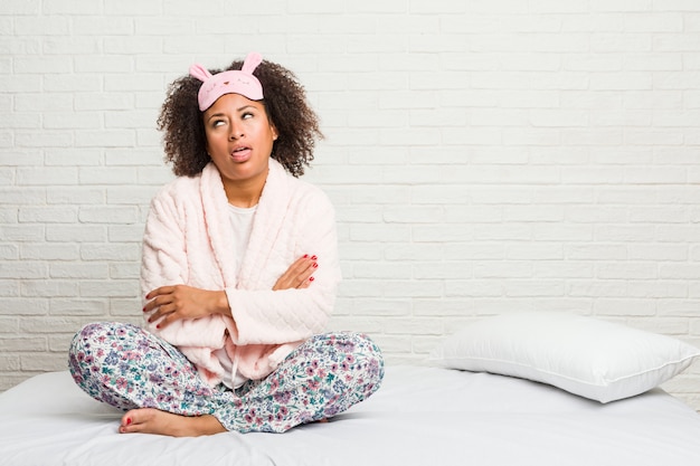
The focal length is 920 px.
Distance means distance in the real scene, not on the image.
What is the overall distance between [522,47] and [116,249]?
171 cm

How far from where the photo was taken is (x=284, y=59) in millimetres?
3418

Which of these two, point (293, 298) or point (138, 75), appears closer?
point (293, 298)

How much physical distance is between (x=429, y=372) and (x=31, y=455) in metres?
1.27

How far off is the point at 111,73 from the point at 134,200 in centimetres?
49

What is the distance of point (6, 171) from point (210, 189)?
138 centimetres

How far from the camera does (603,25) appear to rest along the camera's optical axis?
11.2 ft

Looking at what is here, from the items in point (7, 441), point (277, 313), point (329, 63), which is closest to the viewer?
point (7, 441)

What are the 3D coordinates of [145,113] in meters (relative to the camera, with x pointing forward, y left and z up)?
(3.45, 0.77, 0.45)

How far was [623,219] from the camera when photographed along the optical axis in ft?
11.4

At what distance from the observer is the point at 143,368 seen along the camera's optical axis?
6.93ft

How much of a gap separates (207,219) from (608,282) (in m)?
1.73

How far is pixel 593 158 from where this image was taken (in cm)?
345

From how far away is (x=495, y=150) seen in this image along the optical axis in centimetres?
344

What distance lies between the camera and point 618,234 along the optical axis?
3467 millimetres

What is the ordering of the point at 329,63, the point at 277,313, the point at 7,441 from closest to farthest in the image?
the point at 7,441 < the point at 277,313 < the point at 329,63

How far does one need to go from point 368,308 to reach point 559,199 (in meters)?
0.83

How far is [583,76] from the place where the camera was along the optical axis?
3.44m

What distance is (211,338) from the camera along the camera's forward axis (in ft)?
7.59

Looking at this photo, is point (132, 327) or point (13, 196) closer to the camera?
point (132, 327)

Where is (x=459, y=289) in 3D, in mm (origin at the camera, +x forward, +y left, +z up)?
(3475, -413, -216)

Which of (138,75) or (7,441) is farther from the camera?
(138,75)

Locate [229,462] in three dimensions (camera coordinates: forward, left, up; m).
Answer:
(1.83, 0.24, -0.46)
